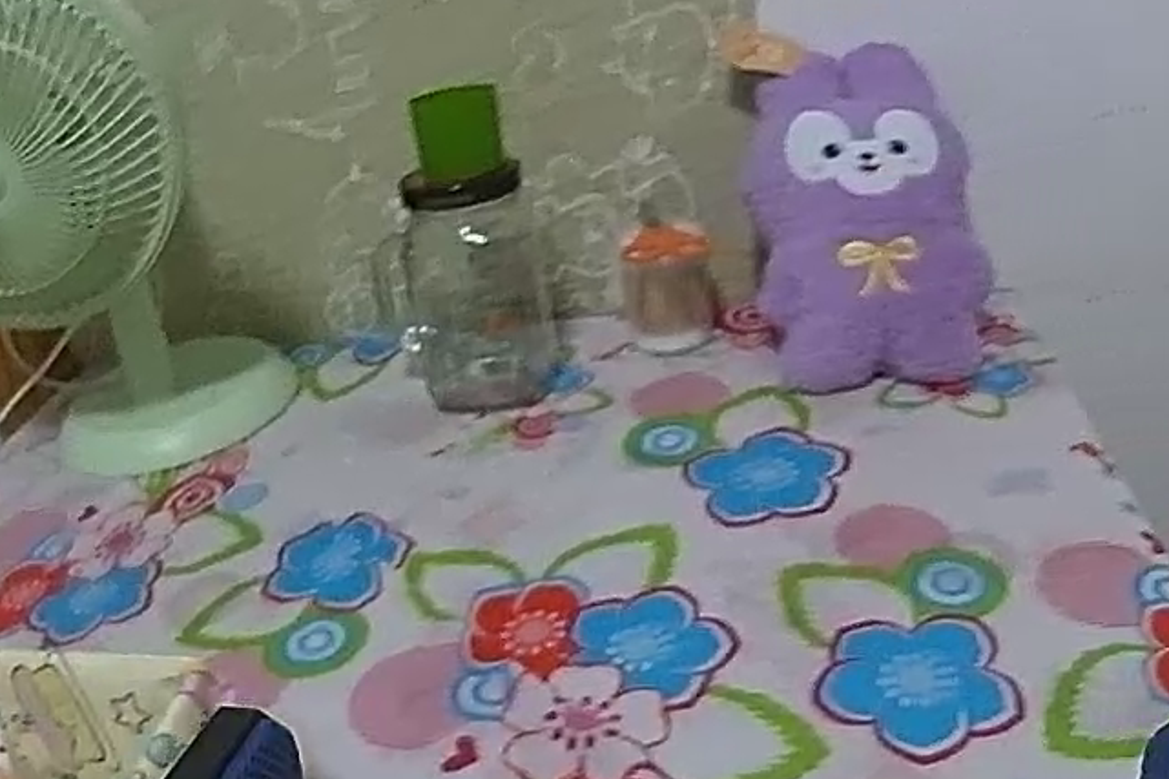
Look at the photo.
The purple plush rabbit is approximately 12.4 centimetres in width.
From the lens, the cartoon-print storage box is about 31.5 centimetres away.
